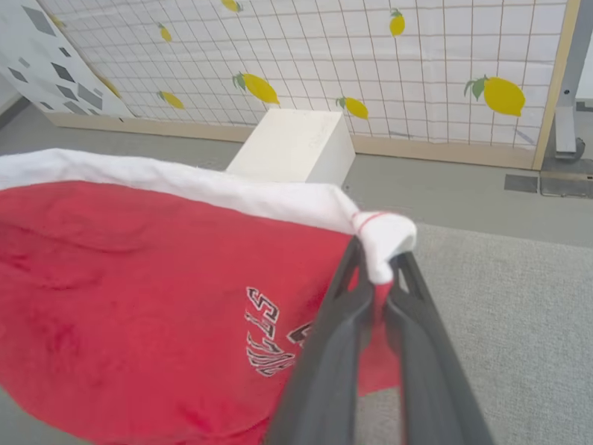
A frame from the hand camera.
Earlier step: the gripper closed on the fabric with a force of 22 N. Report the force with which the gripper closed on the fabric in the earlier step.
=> 22 N
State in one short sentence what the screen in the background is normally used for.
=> It is normally used to divide a space or block the view.
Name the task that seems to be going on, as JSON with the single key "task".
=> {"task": "handling a red and white cloth item with the gripper"}
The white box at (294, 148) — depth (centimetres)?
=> About 86.2 cm.
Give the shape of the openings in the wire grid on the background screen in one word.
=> Square
